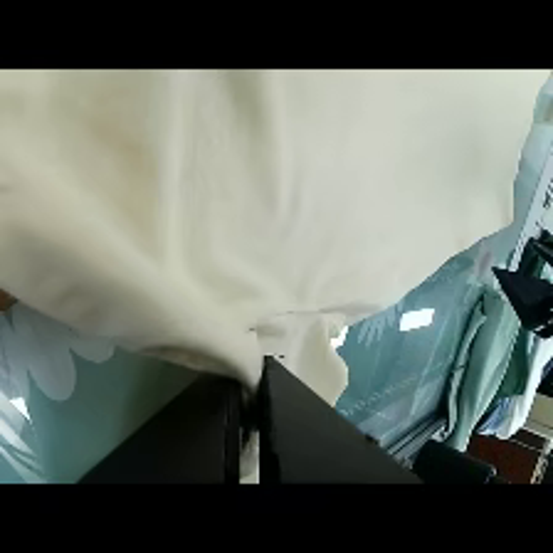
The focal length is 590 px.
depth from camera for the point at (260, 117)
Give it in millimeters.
230 millimeters
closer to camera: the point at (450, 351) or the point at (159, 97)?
The point at (159, 97)
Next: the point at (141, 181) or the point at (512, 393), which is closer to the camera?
The point at (141, 181)
